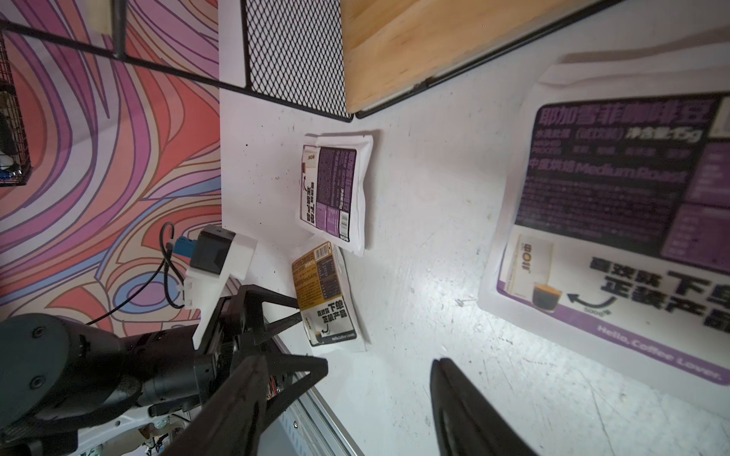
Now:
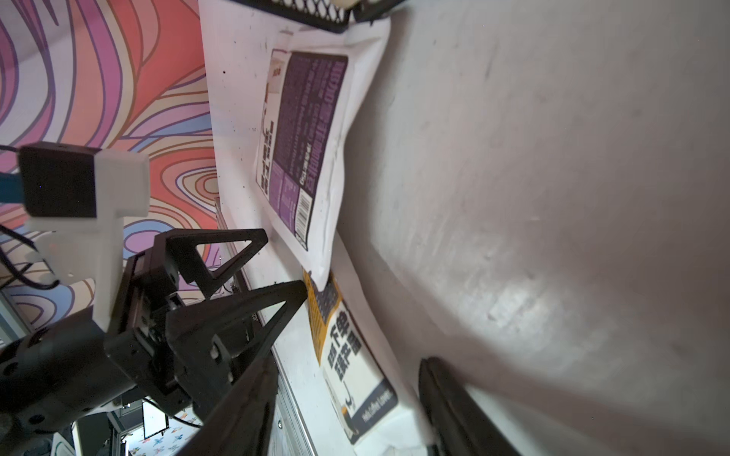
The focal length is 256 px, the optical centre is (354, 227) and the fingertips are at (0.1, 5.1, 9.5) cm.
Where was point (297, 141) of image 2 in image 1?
[334, 189]
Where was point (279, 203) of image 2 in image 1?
[326, 223]
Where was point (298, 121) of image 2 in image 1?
[333, 179]
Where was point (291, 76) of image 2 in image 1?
[323, 159]
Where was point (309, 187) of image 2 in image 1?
[345, 208]
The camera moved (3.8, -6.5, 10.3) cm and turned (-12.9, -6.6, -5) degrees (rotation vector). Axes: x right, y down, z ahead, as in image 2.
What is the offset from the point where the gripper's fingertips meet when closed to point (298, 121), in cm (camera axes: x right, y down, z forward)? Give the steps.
In image 1: (333, 179)
Lens distortion: small
Corrected for the turn = (333, 179) rotated by (12.9, 6.6, 5) degrees = (369, 115)
Parallax in x = 369 - 298 = 71 px
Pixels from centre = 369 - 354 = 15 px
Depth = (focal length × move right - pixels from centre × move ahead) / parallax = (256 × 3.8 - 15 × 10.3) / 71 = (972.8 - 154.5) / 71 = 818.3 / 71 = 11.5 cm
Right of the camera ≈ -2.5 cm
Down from the camera ≈ -4.4 cm
From the fingertips = (right, down, depth) - fingertips = (-2.5, -4.4, 11.5) - (0.1, 5.1, 9.5) = (-2.6, -9.5, 2.0) cm
Between the fingers? no
